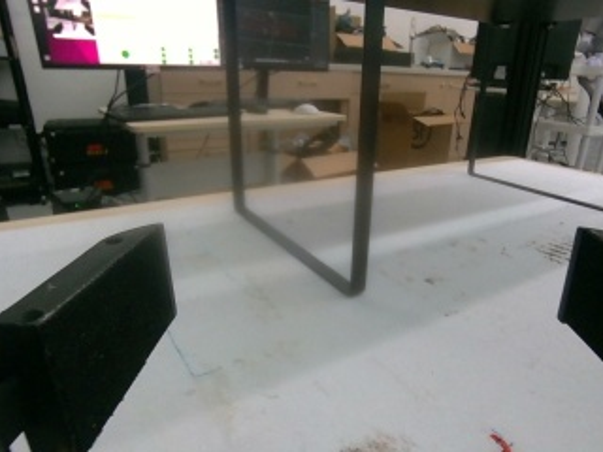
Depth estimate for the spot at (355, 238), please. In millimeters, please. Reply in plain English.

The spot at (355, 238) sits 242 millimeters from the camera.

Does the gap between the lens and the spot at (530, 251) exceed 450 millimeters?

no

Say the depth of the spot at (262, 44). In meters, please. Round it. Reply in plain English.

The range from the camera to the spot at (262, 44) is 0.34 meters.

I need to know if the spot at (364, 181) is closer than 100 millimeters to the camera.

no

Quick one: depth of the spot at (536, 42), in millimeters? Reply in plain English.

Along the camera's viewing axis, the spot at (536, 42) is 1629 millimeters out.

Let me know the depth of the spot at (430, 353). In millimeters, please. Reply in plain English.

From where the picture was taken, the spot at (430, 353) is about 209 millimeters away.

